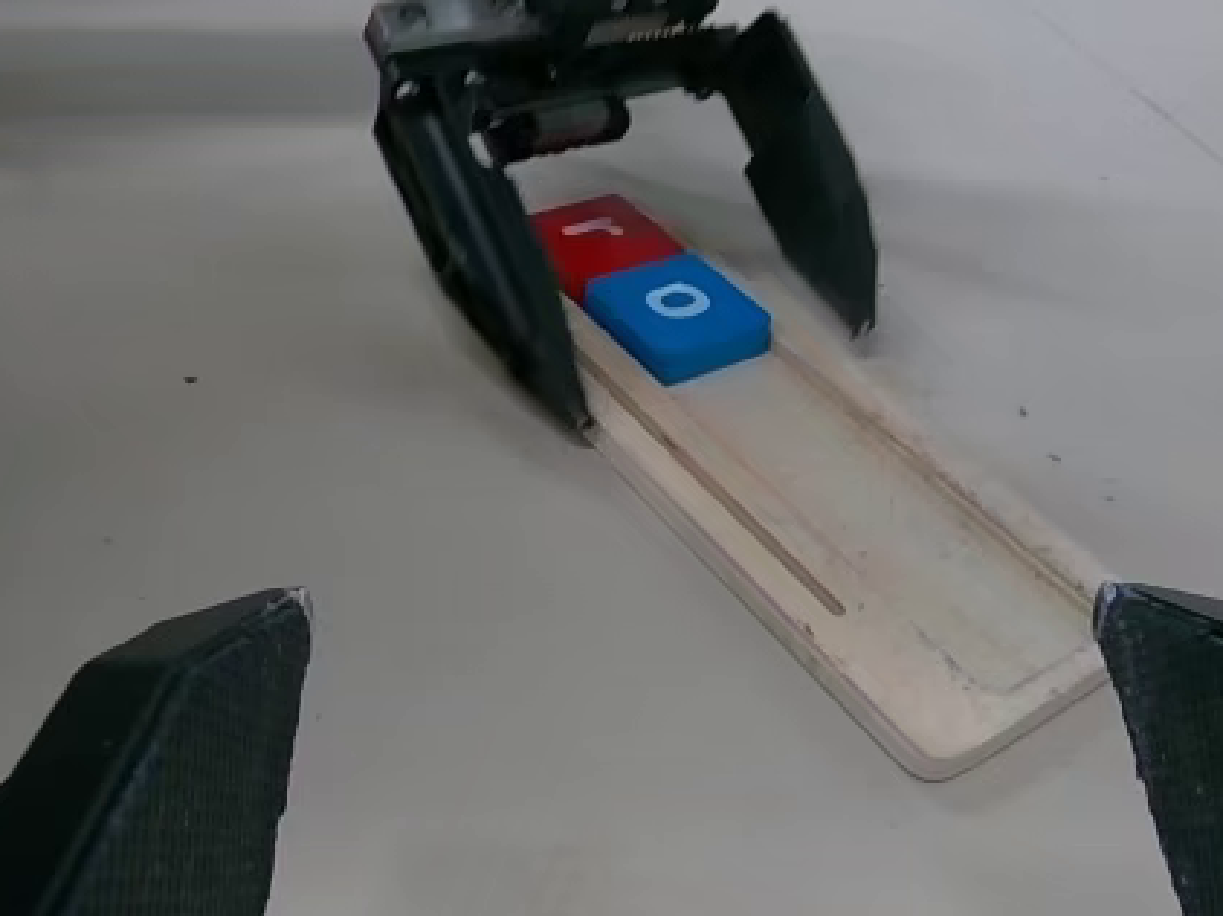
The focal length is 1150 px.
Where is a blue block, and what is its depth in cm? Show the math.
Location: (685, 323)
Opposite edges: (611, 337), (751, 299)
Span in pixels = sqrt((751 - 611)**2 + (337 - 299)**2) = 145 px
Real span ~ 3.3 cm
Depth = focal length * real span / span in pixels = 1150 * 3.3 / 145 = 26.2 cm
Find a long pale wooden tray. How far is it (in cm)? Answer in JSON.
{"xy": [923, 592], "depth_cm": 20.3}
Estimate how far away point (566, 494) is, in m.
0.215
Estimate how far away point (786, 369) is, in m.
0.250
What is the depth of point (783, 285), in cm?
27.9
